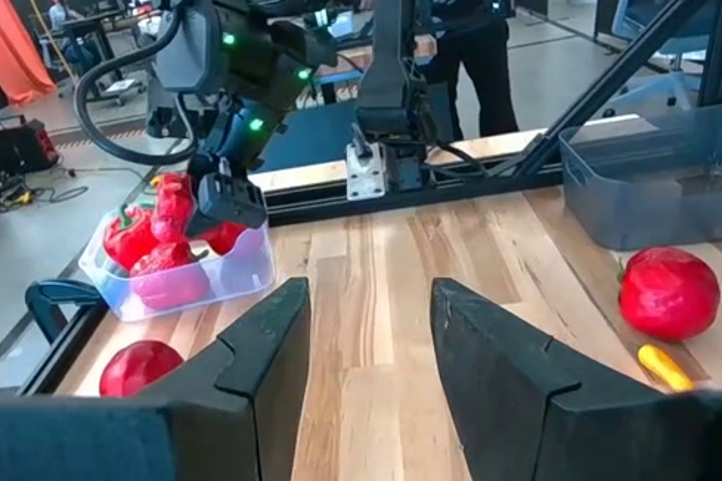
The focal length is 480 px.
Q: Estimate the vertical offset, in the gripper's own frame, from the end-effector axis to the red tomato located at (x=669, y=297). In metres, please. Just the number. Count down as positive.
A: 0.114
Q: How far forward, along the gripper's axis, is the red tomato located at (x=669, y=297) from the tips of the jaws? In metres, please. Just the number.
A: 0.206
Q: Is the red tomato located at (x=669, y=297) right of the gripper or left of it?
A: right
